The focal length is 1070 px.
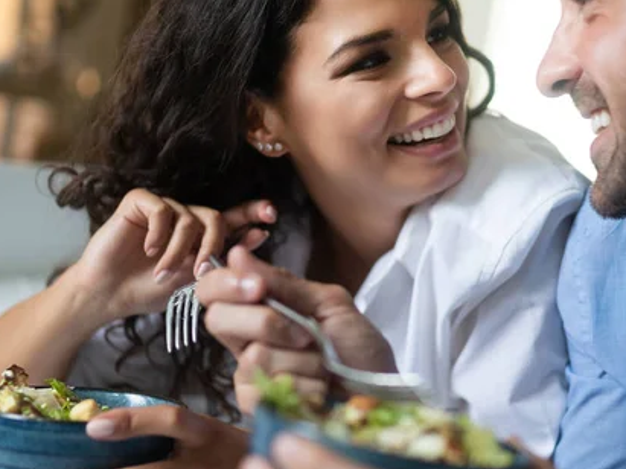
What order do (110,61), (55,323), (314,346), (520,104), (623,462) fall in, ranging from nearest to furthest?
(314,346), (623,462), (55,323), (520,104), (110,61)

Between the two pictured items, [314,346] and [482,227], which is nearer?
[314,346]

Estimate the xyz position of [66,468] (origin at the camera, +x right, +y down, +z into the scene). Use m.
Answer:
(-0.22, 0.21, 0.95)

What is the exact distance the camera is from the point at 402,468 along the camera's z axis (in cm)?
58

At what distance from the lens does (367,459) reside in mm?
576

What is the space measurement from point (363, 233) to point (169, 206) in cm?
30

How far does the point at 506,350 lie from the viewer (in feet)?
4.24

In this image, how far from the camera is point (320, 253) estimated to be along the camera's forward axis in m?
1.68

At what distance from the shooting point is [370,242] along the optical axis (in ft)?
5.14

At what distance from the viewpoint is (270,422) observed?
62 cm

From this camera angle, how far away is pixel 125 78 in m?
1.74

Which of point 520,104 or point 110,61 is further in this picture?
point 110,61

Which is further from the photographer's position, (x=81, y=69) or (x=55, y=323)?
(x=81, y=69)

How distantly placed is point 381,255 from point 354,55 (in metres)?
0.32

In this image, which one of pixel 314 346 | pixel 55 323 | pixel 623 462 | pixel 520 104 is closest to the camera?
pixel 314 346

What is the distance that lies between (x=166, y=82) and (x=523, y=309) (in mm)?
656

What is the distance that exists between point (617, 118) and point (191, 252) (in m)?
0.58

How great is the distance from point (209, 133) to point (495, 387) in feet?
1.95

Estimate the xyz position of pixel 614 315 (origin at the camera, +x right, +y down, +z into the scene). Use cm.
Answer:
(35, 9, 122)

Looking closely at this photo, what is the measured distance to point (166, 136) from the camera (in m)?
1.64

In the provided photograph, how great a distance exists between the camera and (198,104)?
62.8 inches

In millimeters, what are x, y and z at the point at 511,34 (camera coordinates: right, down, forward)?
(593, -600, 3170)

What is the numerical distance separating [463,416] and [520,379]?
2.03 feet
